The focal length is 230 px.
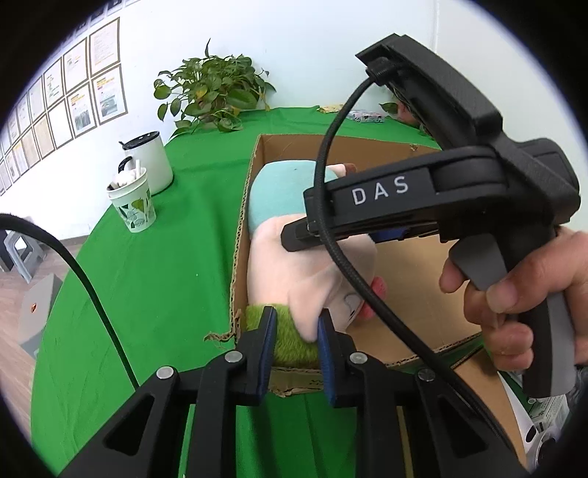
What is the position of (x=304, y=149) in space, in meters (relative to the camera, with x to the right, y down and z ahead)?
(0.014, -0.177, 0.352)

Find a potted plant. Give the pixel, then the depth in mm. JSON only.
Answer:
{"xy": [213, 91], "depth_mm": 617}

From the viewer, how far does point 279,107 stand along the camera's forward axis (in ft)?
3.046

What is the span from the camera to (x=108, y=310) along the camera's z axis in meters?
0.193

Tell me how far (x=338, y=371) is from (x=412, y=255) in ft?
0.766

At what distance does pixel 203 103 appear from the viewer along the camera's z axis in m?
0.619

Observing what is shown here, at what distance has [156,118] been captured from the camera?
2.779ft

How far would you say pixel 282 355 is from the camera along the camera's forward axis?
0.356ft

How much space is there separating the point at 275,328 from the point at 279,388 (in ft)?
0.215

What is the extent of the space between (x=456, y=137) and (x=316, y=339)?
0.116 m

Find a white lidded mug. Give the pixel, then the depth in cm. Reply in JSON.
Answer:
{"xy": [151, 162], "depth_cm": 32.3}

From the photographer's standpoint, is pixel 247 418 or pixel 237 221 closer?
pixel 247 418

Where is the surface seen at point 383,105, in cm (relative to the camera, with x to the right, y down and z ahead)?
(46.4, -78.7, 93.6)

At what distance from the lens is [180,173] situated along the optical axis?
40.8 centimetres

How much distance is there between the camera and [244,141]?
548mm

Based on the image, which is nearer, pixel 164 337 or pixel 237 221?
pixel 164 337

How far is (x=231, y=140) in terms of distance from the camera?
22.05 inches

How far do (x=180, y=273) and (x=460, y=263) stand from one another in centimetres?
26.0

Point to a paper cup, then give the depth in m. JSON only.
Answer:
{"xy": [134, 205], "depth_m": 0.258}

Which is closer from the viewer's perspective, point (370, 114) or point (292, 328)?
point (292, 328)
